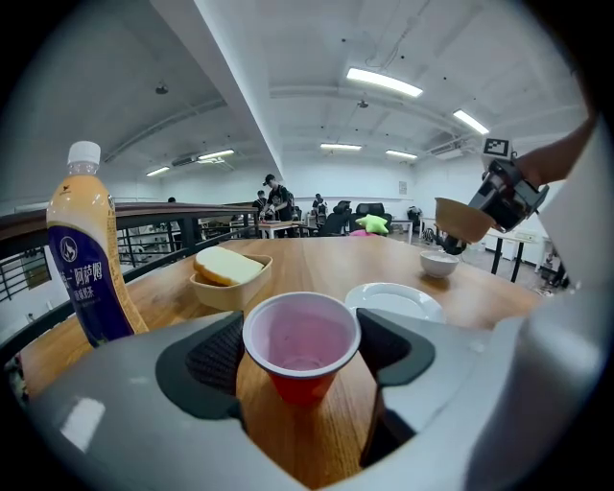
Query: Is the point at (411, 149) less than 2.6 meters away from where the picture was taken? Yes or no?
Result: no
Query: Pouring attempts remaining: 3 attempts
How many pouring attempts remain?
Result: There are 3 pouring attempts remaining.
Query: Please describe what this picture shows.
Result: A gripper holds a cup above a wooden table set with a bottled drink, bread in a container, a plate and a bowl, while a second gripper holds another container and people are visible in the background of a large white room.
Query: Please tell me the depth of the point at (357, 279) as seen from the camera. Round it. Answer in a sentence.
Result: That's 0.3 meters.
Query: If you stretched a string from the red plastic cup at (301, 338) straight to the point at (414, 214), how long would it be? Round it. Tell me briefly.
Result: Just about 7.1 meters.
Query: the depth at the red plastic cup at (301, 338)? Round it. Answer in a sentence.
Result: That's 0.1 meters.
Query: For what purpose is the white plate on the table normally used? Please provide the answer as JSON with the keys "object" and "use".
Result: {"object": "white plate", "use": "serving or holding food"}
